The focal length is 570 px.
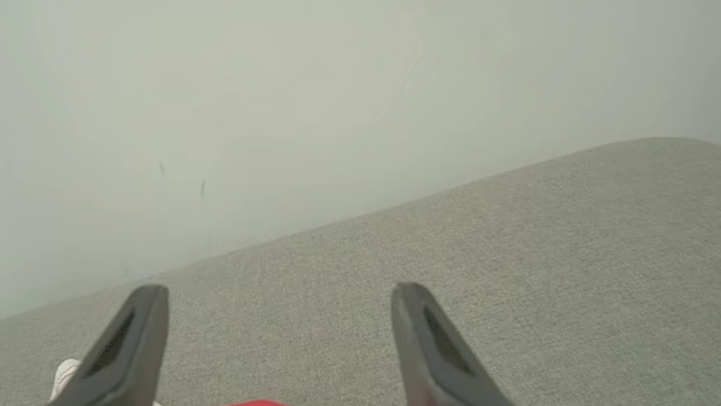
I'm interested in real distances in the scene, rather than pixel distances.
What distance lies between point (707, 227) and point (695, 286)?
6.6 cm

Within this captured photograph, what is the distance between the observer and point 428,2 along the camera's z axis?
0.56m

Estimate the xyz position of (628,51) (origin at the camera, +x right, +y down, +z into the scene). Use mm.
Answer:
(276, -156, 624)

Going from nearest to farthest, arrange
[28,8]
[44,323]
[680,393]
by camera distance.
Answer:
[680,393] < [44,323] < [28,8]

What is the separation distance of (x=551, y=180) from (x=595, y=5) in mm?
239

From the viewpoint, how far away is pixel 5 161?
21.09 inches

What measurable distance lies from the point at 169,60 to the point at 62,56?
3.91 inches

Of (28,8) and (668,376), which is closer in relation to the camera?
(668,376)

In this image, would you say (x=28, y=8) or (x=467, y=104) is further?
(x=467, y=104)

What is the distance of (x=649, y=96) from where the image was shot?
65.5 centimetres

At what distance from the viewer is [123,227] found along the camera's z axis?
1.947ft

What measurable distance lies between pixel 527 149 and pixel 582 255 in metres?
0.31

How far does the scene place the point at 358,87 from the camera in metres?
0.58

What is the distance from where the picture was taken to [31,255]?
58.5 centimetres

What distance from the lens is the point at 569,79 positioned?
2.050 feet

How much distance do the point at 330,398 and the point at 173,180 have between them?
1.223ft

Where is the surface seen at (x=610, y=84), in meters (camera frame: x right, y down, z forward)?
(0.264, -0.125, 0.638)

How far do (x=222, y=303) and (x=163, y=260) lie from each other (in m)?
0.27

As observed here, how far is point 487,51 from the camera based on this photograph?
0.59 meters

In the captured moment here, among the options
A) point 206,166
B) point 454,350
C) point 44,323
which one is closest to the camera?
point 454,350

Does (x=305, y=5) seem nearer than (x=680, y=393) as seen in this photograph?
No

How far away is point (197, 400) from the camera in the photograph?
0.973 ft

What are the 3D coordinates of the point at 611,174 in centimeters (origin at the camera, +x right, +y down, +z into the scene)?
(18.9, -2.0, 45.2)
